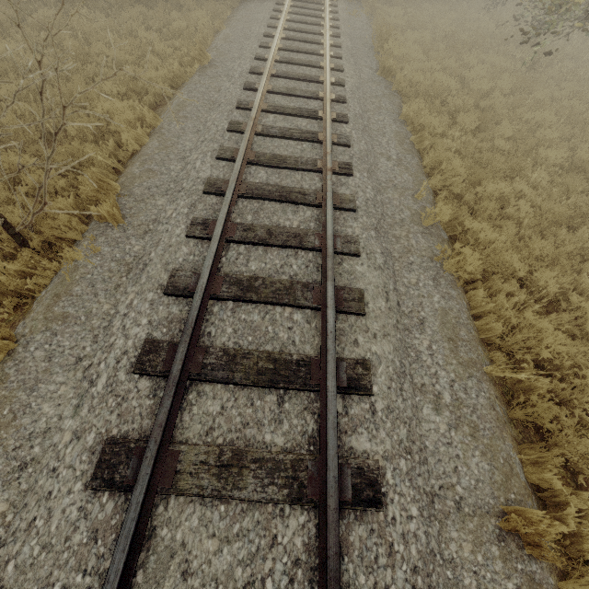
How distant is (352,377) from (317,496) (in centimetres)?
114

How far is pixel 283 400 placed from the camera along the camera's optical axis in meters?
3.03

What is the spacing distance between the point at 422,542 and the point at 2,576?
328 cm

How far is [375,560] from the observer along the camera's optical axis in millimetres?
2395

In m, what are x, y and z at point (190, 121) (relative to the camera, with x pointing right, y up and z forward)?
(-2.21, 3.66, 6.24)

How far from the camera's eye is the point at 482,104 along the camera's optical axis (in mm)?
8406

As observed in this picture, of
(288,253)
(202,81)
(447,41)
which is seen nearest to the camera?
(288,253)

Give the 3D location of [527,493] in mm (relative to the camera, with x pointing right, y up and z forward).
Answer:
(2412, -2060, 3045)

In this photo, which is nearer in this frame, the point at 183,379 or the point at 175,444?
the point at 175,444

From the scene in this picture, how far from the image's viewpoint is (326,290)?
3.62 metres

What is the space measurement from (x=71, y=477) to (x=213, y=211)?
3.55m

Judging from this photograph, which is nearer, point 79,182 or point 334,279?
point 334,279

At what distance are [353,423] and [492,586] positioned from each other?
1655 millimetres

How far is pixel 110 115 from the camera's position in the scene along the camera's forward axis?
625 centimetres

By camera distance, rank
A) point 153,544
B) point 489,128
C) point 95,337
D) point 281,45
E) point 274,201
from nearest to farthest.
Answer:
point 153,544 → point 95,337 → point 274,201 → point 489,128 → point 281,45

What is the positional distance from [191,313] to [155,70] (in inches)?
308

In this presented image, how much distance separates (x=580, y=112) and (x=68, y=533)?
1384 centimetres

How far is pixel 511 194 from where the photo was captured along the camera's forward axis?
5934 mm

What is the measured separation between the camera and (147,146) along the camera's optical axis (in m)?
5.65

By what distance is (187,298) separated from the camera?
142 inches

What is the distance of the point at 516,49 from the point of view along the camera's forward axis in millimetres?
12977

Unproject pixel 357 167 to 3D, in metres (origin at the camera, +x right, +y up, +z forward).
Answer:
(1.20, 2.41, 5.60)

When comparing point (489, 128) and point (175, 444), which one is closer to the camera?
point (175, 444)
